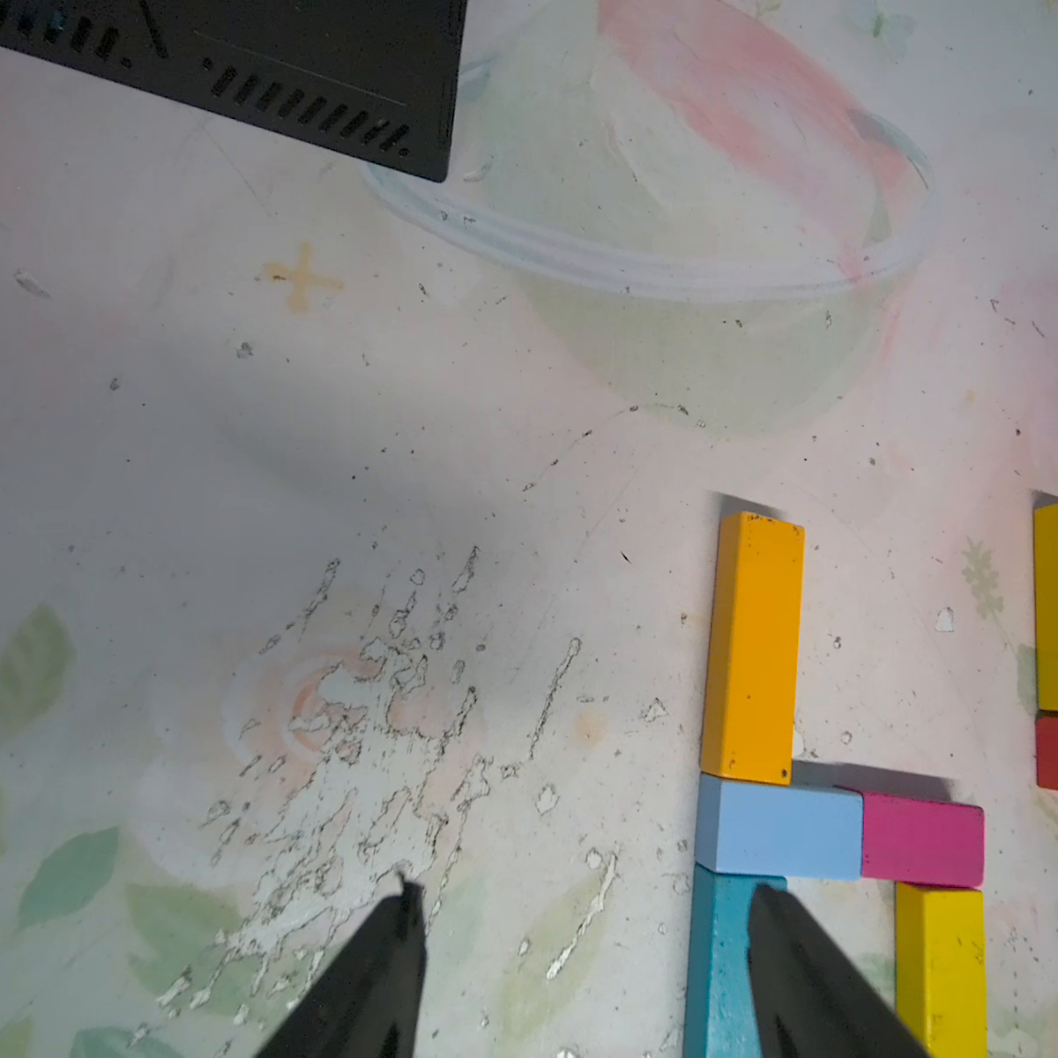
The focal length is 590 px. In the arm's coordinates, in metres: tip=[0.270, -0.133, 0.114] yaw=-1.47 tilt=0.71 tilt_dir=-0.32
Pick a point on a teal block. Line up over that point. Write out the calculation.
Teal block: pixel (721, 972)
Going straight down, the gripper lands at: (482, 772)
Offset right in the picture ≈ 0.078 m
Offset up in the picture ≈ -0.060 m
Picture right, in the arm's axes = (cos(yaw), sin(yaw)) = (cos(-1.47), sin(-1.47)) = (0.101, -0.995)
Picture up, in the arm's axes = (-sin(yaw), cos(yaw)) = (0.995, 0.101)
Move = offset right × picture right + offset up × picture up = 0.078 × (0.101, -0.995) + (-0.060) × (0.995, 0.101) = (-0.052, -0.084) m
Goal = tip + move = (0.270, -0.133) + (-0.052, -0.084) = (0.218, -0.217) m
Length of the move = √((-0.052)² + (-0.084)²) = 0.099 m
Lined up before the move (within 0.02 m)? 0.099 ≥ 0.02, so no
